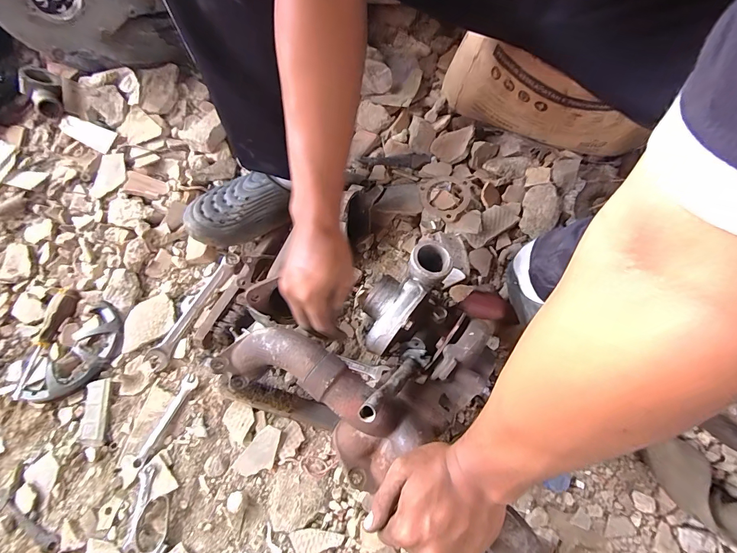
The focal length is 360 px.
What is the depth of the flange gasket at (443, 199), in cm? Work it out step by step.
Edge pixels: (420, 197), (472, 197)
Actual size across the line of sight ≈ 9.0 cm
Size in pixels = 472 - 420 = 52 px
Depth = focal length * actual size / size in pixels = 360 * 9.0 / 52 = 62.3 cm
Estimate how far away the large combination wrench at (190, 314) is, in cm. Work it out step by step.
Edge pixels: (229, 258), (151, 368)
Actual size across the line of sight ≈ 21.0 cm
Size in pixels = sqrt((229 - 151)^2 + (368 - 258)^2) = 135 px
Depth = focal length * actual size / size in pixels = 360 * 21.0 / 135 = 56.0 cm
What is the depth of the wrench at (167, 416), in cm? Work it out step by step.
Edge pixels: (195, 375), (135, 468)
Actual size across the line of sight ≈ 14.9 cm
Size in pixels = sqrt((195 - 135)^2 + (468 - 375)^2) = 111 px
Depth = focal length * actual size / size in pixels = 360 * 14.9 / 111 = 48.3 cm
